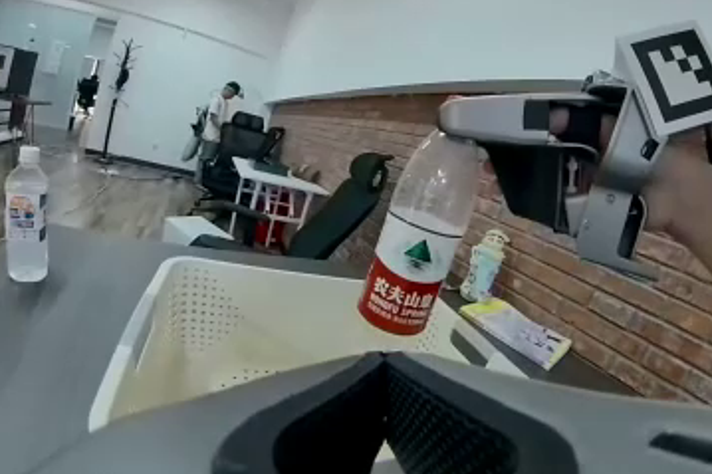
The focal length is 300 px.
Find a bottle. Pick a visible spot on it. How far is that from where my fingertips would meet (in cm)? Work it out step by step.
Where the fingertips would meet: pixel (397, 343), depth ≈ 11.0 cm
Bottle: pixel (415, 229), depth ≈ 21.5 cm
Ahead = object depth - fingertip depth = 21.5 - 11.0 = 10.5 cm
Right of the fingertips ≈ 2.0 cm
Down from the fingertips ≈ -3.6 cm
Total distance = √(ahead² + right² + down²) = √(10.5² + 2.0² + (-3.6)²) = 11.3 cm
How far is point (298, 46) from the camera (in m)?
3.270
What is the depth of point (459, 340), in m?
0.370
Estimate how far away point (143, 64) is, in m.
3.437
